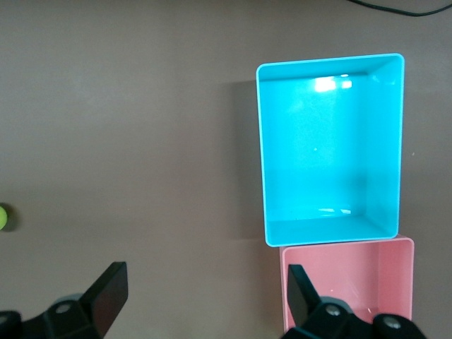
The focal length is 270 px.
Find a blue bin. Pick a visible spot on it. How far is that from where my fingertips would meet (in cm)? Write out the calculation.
Where the fingertips would meet: at (209, 270), depth: about 16.4 cm
Blue bin: at (330, 112), depth: about 55.4 cm
Ahead = object depth - fingertip depth = 55.4 - 16.4 = 39.0 cm
Right of the fingertips: about 21.9 cm
Down from the fingertips: about -17.8 cm
Total distance = sqrt(ahead^2 + right^2 + down^2) = sqrt(39.0^2 + 21.9^2 + (-17.8)^2) = 48.1 cm
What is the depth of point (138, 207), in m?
0.594
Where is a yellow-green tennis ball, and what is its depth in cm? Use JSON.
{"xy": [3, 217], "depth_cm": 57.8}
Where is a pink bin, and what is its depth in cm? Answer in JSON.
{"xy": [368, 275], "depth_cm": 61.2}
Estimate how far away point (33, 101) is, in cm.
55.8
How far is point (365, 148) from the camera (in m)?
0.564
